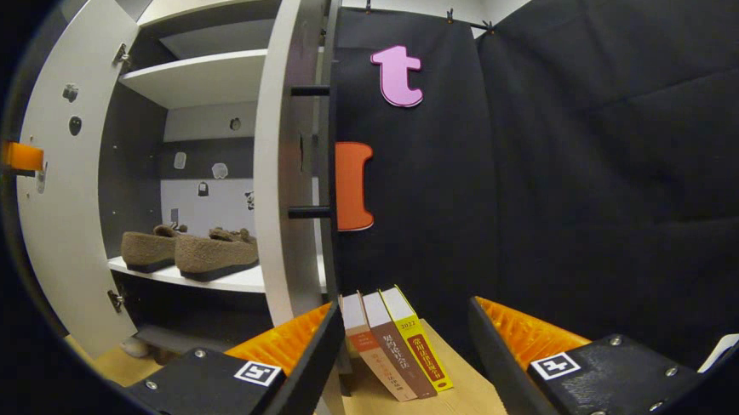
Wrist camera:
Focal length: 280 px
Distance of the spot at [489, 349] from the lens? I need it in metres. Approximately 0.104 m.
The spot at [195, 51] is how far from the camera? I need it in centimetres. The depth is 54.0 cm.
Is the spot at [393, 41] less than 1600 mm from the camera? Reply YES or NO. YES
